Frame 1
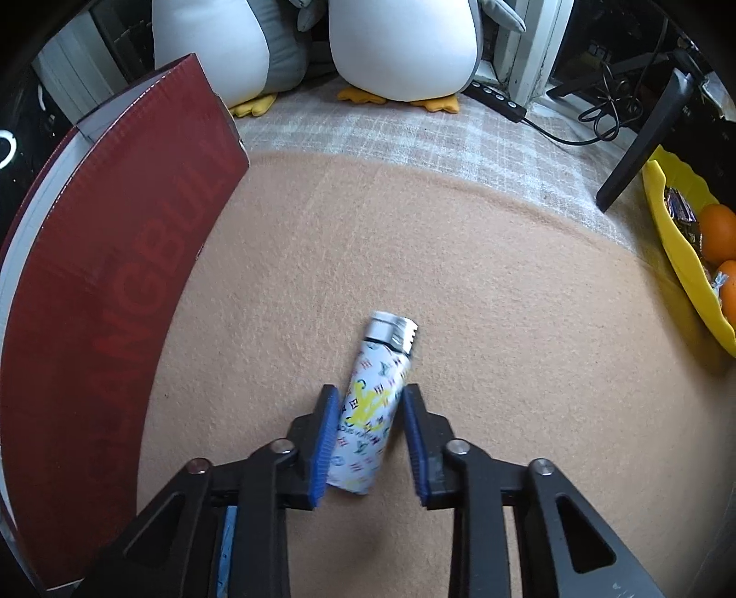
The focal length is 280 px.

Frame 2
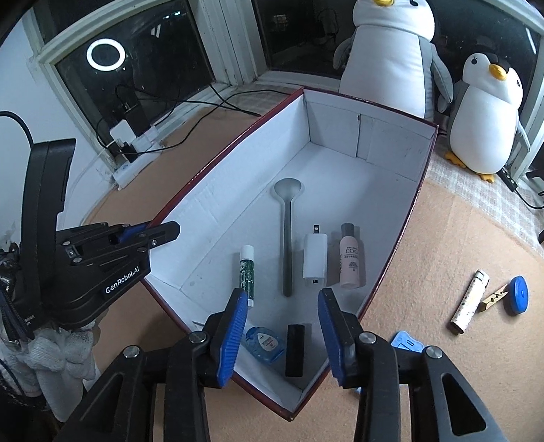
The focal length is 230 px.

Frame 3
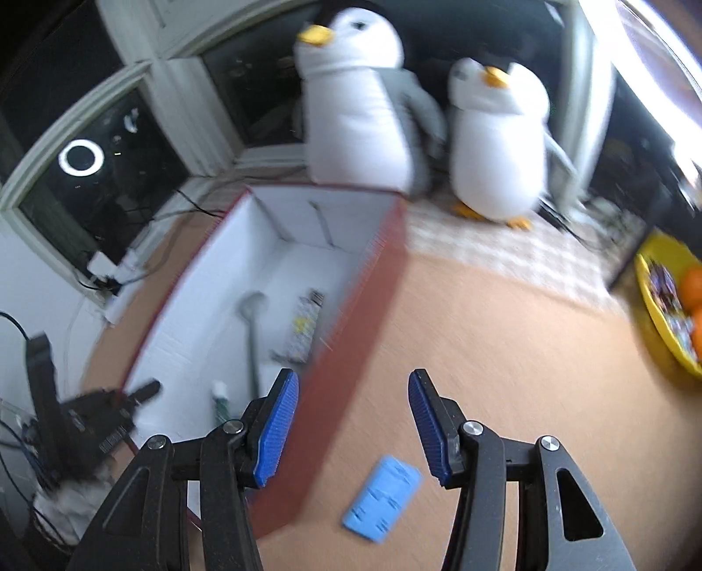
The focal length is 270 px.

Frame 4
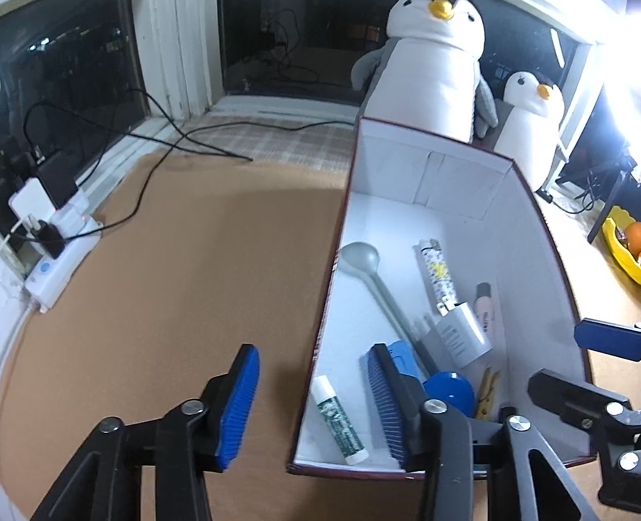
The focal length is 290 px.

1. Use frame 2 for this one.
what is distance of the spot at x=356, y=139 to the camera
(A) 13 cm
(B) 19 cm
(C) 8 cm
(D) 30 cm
D
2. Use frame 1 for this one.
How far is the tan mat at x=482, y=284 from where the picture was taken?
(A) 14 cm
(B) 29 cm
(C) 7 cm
A
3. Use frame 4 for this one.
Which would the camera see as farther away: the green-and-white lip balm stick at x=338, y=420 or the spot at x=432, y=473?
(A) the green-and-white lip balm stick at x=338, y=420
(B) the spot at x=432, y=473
A
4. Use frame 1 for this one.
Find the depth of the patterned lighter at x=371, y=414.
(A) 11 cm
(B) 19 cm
A
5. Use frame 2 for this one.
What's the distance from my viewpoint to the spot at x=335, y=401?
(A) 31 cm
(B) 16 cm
B
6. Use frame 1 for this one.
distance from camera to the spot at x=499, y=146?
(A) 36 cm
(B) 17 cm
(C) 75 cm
B
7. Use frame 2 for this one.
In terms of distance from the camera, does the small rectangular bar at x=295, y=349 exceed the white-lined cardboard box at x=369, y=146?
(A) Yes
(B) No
B
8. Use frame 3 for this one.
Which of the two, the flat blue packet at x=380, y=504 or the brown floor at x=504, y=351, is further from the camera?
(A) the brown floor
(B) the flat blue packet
A
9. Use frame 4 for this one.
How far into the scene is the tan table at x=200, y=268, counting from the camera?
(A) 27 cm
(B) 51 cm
A
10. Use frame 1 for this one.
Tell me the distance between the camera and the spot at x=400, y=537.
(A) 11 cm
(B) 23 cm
A
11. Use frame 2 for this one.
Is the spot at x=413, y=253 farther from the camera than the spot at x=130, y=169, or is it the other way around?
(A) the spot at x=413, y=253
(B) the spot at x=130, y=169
B
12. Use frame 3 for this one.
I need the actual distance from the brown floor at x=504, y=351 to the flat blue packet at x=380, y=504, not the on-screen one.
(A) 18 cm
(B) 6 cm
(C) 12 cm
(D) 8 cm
A
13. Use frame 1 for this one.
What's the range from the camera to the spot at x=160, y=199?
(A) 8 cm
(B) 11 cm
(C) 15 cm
B
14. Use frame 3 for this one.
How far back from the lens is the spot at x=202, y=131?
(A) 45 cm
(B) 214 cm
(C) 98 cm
A
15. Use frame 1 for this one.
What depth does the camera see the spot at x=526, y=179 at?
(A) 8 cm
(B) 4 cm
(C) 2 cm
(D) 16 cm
D
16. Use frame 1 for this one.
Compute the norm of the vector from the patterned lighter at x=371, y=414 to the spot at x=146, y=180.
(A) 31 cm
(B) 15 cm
B
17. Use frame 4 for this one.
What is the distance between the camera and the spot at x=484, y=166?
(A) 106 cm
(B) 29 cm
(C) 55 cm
B
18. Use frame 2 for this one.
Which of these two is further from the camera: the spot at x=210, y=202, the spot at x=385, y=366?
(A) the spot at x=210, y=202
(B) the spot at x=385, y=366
A
